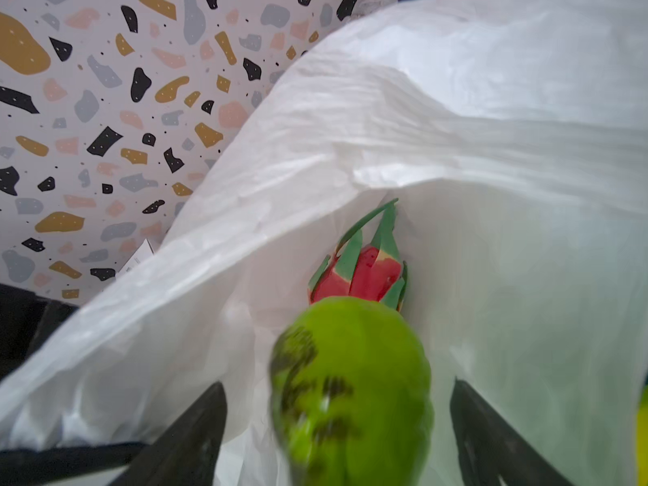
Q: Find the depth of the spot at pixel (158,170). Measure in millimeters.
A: 559
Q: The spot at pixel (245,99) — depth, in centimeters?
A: 57.5
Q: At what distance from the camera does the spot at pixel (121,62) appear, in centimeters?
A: 44.6
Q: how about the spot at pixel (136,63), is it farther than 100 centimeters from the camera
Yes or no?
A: No.
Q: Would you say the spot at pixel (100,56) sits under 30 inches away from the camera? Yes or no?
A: Yes.
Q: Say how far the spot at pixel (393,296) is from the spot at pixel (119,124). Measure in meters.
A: 0.527
